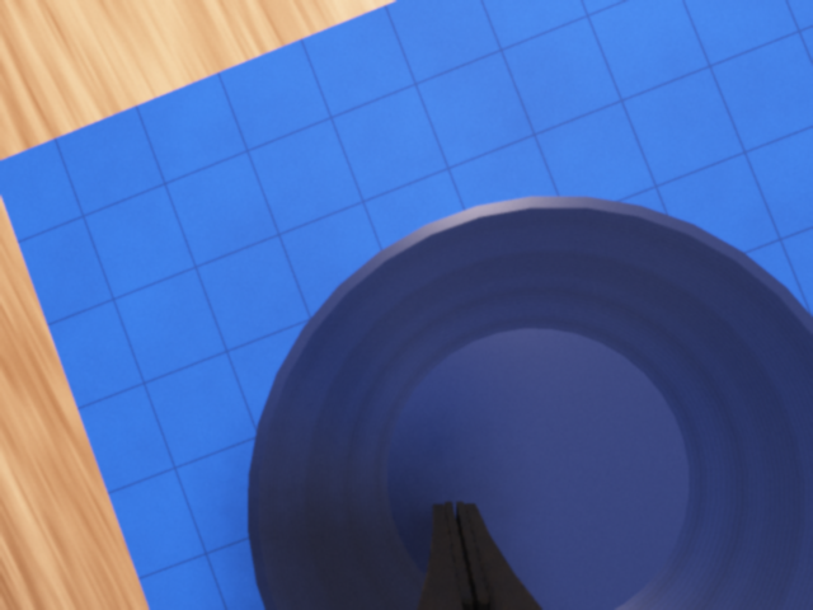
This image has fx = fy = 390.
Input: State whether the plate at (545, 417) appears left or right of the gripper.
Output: right
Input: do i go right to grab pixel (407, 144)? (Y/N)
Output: N
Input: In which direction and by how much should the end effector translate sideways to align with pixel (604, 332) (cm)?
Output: right: 5 cm
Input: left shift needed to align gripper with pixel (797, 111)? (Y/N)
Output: N
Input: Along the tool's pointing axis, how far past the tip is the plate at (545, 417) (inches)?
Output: 1 in
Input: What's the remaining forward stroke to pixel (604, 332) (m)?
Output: 0.02 m
